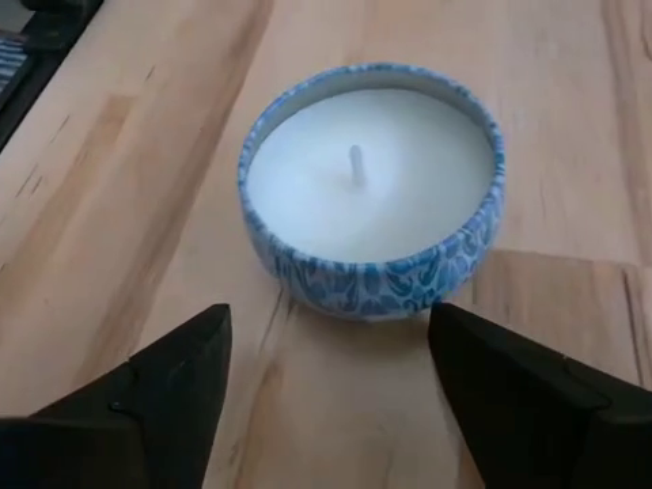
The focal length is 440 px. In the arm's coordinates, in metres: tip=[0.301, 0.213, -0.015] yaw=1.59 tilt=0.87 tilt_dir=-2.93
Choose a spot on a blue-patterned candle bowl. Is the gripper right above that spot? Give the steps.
Blue-patterned candle bowl: pixel (357, 291)
Going straight down, the gripper lands at: (340, 319)
Error right in the picture ≈ 0.007 m
Error up in the picture ≈ -0.003 m
Picture right, in the arm's axes = (cos(yaw), sin(yaw)) = (cos(1.59), sin(1.59)) = (-0.019, 1.000)
Picture up, in the arm's axes = (-sin(yaw), cos(yaw)) = (-1.000, -0.019)
Move = error right * picture right + error up * picture up = 0.007 * (-0.019, 1.000) + (-0.003) * (-1.000, -0.019) = (0.003, 0.007) m
Goal = tip + move = (0.301, 0.213) + (0.003, 0.007) = (0.304, 0.220) m
Distance to move = sqrt(0.003^2 + 0.007^2) = 0.008 m
Lined up (within 0.02 m)? 0.008 < 0.02, so yes
